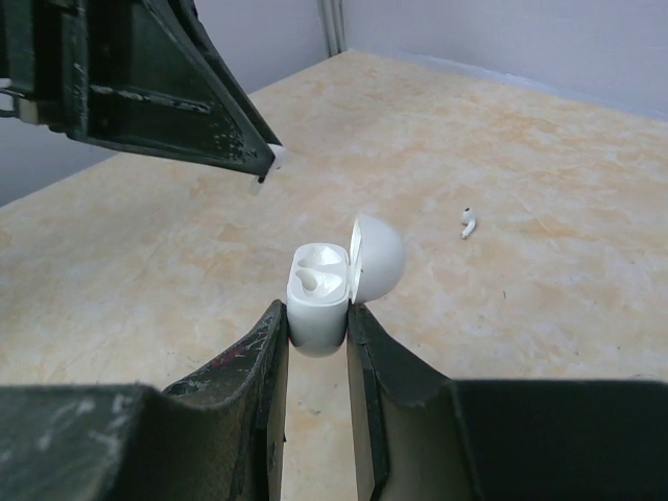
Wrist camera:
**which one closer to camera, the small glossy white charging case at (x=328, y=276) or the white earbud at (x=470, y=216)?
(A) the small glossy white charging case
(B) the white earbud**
A

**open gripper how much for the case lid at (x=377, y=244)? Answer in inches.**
0.7 inches

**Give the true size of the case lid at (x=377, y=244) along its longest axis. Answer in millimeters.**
27 millimeters

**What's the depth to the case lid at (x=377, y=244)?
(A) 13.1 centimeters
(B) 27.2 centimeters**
A

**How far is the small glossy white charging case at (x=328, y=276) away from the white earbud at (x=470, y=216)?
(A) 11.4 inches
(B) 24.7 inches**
A

